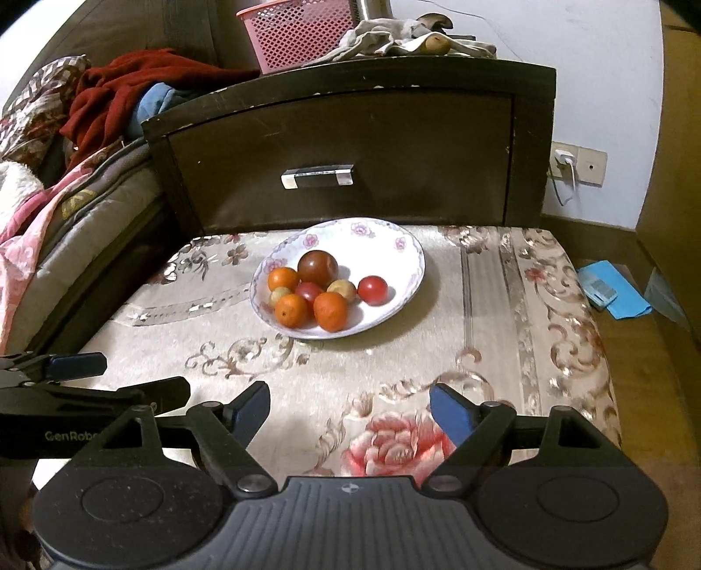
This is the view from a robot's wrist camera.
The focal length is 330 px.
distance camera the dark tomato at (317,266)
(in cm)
32.1cm.
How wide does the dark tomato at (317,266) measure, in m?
0.042m.
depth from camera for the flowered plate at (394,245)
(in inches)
13.9in.
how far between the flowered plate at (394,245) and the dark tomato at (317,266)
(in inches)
3.6in.
